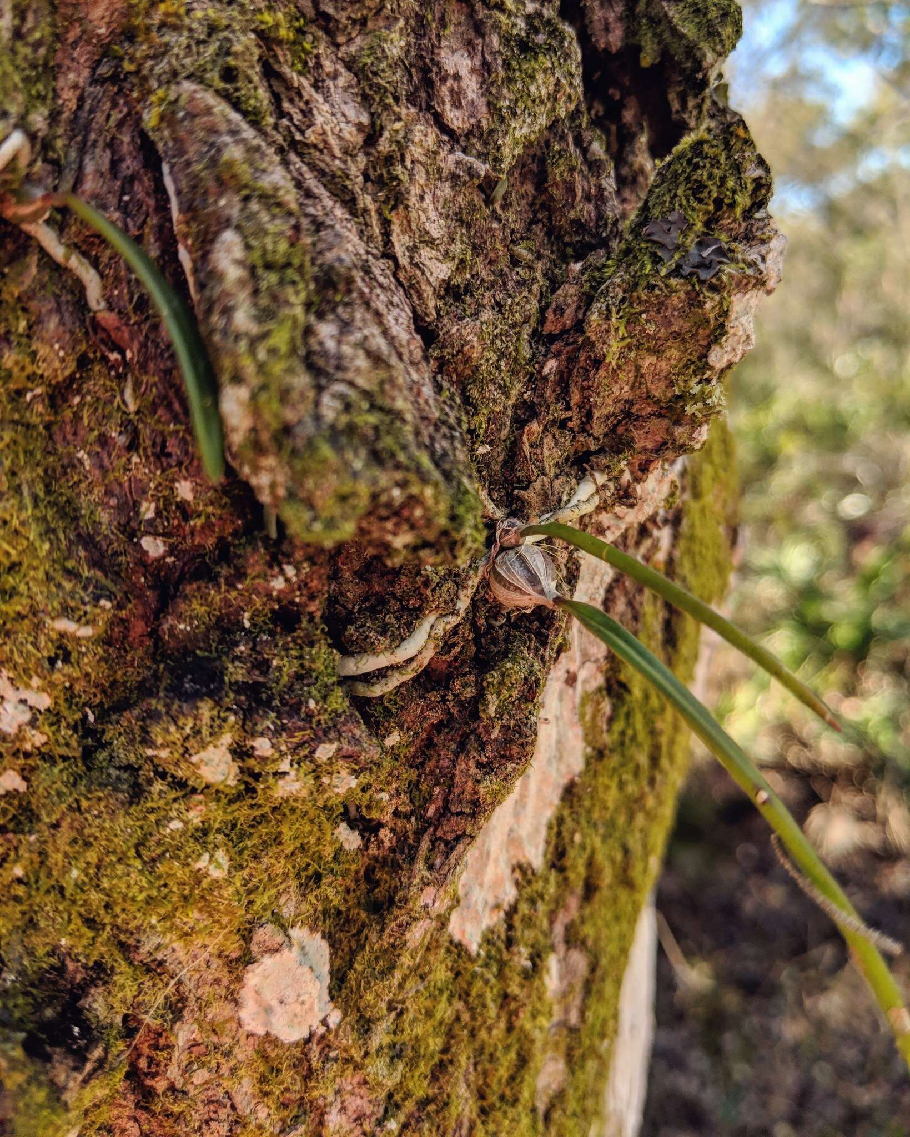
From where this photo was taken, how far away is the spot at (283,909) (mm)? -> 167 mm
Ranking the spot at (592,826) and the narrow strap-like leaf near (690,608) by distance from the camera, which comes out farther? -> the spot at (592,826)
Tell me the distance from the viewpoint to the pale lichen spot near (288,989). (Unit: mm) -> 167 mm
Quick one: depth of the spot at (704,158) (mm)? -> 165 mm
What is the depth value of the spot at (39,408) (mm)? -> 150 mm
